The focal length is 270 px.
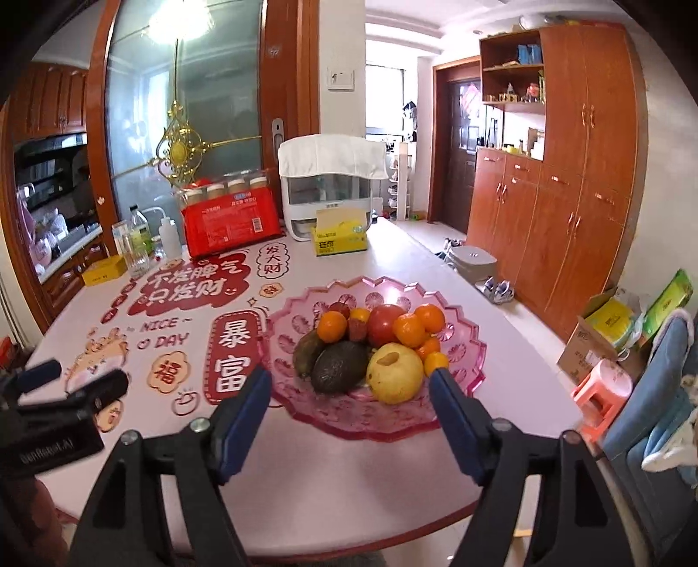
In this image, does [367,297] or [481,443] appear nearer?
[481,443]

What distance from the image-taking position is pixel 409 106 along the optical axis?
2.62 metres

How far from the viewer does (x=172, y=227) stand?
2.238 ft

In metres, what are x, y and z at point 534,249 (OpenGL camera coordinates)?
(1.281, 0.356, -1.508)

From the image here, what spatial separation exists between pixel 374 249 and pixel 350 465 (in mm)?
553

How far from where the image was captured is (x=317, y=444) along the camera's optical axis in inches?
10.50

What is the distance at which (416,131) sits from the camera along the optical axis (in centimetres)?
281.5

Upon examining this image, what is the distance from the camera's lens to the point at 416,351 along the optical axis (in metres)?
0.32

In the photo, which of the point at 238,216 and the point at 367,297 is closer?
the point at 367,297

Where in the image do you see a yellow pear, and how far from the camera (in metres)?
[395, 370], 0.277 metres

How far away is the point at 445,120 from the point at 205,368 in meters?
3.49

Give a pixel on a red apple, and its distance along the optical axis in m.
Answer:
(383,322), 0.348 m

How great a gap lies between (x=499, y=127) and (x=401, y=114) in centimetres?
152.4

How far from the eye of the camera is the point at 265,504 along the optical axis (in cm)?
20.1

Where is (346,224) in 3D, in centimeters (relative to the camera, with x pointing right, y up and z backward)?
(-0.9, 19.5, -66.6)

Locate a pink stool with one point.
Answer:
(603, 392)

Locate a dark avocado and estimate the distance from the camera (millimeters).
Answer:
(337,366), 299 millimeters

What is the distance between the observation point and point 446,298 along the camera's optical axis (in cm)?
50.5

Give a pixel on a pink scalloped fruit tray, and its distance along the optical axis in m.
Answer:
[462, 366], 0.292 m

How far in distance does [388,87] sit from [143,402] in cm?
377.7

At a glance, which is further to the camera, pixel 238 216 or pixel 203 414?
pixel 238 216

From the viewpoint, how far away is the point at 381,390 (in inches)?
10.82
